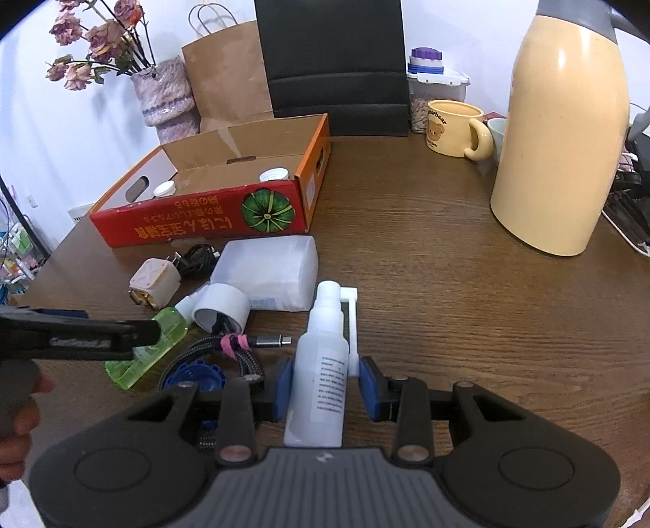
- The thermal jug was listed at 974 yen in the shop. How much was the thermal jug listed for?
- It was listed at 974 yen.
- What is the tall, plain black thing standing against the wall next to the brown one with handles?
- It looks like a black paper bag.
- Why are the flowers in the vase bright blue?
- They aren't blue; they're dusty pink.
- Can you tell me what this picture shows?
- A black gripper reaches over a brown wooden table holding small bottles, cables, an open cardboard box, a yellow mug and a large cream-colored jug, with paper bags and a vase of flowers behind.
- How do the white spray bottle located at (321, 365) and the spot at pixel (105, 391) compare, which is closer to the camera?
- the white spray bottle located at (321, 365)
